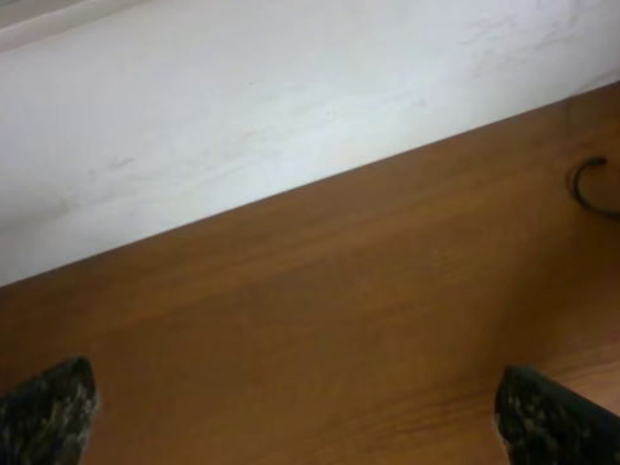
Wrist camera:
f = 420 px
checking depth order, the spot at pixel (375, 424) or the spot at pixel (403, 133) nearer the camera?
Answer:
The spot at pixel (375, 424)
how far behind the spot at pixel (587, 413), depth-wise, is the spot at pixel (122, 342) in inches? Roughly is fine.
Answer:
22 inches
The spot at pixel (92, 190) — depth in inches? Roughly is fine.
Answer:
24 inches
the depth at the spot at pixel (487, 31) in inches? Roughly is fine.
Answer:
23 inches
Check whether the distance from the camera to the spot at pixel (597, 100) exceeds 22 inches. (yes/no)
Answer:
Yes
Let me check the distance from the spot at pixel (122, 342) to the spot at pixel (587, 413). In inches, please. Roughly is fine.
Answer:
26 inches
